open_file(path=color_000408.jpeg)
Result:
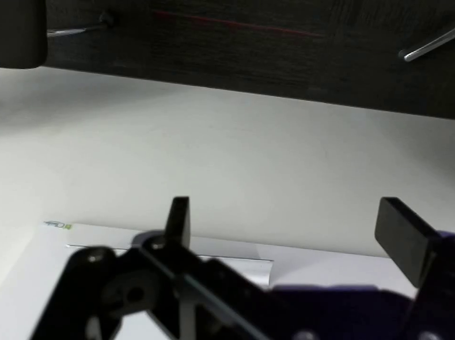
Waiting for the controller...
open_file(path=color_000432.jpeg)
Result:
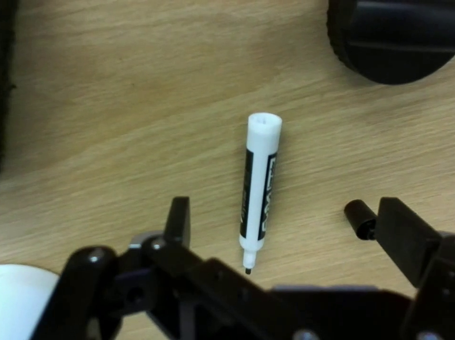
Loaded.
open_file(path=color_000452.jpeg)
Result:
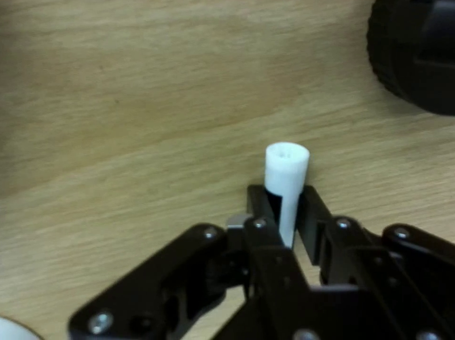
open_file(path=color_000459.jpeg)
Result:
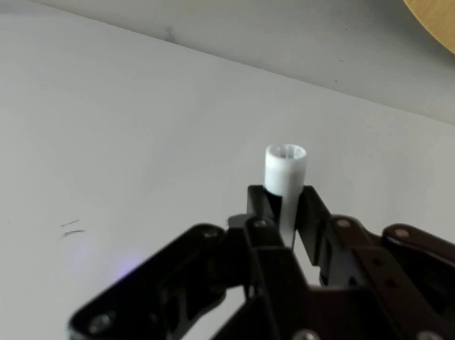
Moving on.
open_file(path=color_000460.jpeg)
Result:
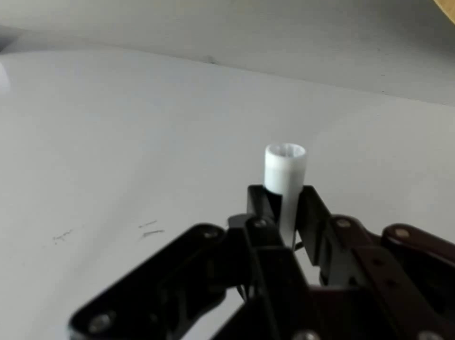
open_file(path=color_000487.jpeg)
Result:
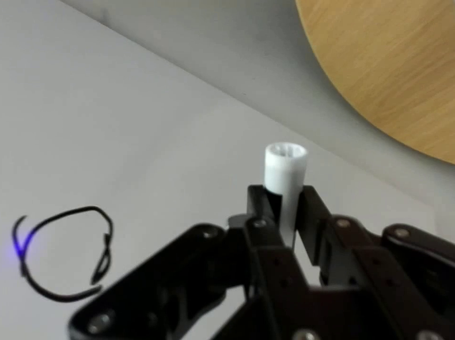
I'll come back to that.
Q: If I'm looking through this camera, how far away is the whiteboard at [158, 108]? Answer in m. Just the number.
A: 0.423
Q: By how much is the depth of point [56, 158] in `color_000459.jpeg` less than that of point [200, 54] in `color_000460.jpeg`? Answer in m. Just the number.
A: 0.218
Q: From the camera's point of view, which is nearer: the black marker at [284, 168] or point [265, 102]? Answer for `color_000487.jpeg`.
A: black marker at [284, 168]
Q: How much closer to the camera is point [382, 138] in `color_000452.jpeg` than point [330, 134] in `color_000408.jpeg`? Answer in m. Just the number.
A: 0.913
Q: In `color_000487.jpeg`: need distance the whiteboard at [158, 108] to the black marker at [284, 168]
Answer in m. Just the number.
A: 0.299
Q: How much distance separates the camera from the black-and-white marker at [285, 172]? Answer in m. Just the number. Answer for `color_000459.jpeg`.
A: 0.157
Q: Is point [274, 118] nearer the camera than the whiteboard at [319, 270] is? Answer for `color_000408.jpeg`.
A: No.
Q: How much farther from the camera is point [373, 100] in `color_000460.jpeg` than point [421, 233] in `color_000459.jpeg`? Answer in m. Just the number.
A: 0.294
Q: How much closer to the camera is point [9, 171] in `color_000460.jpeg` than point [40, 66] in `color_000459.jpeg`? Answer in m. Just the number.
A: 0.099
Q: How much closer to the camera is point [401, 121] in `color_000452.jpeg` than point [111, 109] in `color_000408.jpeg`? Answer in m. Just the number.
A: 0.844
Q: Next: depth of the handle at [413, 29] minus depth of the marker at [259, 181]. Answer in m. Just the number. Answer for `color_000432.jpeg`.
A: -0.069
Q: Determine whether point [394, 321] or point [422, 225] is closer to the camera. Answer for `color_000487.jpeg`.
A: point [394, 321]
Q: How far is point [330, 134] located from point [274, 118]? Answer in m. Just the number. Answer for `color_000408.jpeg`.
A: 0.182
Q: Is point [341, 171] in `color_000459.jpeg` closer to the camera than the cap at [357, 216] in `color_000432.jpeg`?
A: No.
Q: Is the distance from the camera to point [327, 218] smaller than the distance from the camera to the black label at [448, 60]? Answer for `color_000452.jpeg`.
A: No.
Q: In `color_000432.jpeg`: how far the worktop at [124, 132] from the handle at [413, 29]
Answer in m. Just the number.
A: 0.144
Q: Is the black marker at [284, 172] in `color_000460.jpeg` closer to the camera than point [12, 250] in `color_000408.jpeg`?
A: Yes.
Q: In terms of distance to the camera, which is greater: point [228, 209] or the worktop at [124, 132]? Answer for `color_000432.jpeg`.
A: point [228, 209]
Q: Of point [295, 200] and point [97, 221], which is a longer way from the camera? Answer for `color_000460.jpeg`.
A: point [97, 221]
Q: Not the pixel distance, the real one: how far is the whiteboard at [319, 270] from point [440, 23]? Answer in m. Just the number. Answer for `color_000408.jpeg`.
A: 1.118
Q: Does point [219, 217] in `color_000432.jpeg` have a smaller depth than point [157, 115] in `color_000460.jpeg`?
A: Yes.
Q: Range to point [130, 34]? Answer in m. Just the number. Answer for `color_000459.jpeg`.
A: 0.454
